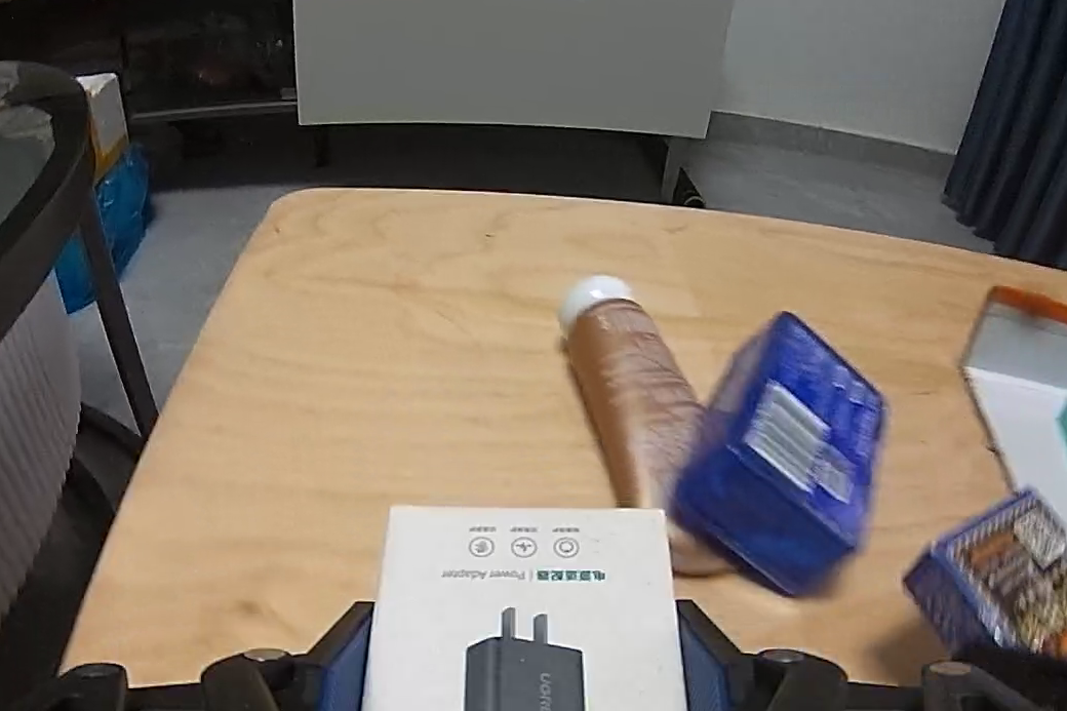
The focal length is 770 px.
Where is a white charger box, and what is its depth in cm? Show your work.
Position in the image: (524, 696)
Endpoints: (366, 683), (684, 684)
Size in the image = sqrt((684 - 366)^2 + (684 - 683)^2) = 318 px
Actual size ≈ 5.5 cm
Depth = focal length * actual size / size in the image = 770 * 5.5 / 318 = 13.3 cm
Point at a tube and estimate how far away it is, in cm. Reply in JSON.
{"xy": [643, 408], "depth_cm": 26.6}
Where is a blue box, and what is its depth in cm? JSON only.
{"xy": [775, 482], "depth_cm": 22.0}
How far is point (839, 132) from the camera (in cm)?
153.2
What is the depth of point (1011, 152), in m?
1.24
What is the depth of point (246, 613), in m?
0.22
